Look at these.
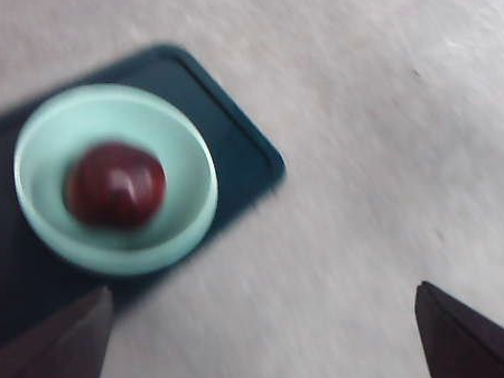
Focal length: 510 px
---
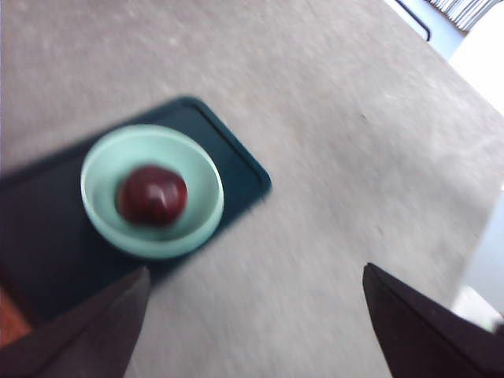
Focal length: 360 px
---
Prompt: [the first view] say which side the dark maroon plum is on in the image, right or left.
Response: left

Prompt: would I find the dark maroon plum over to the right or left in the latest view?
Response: left

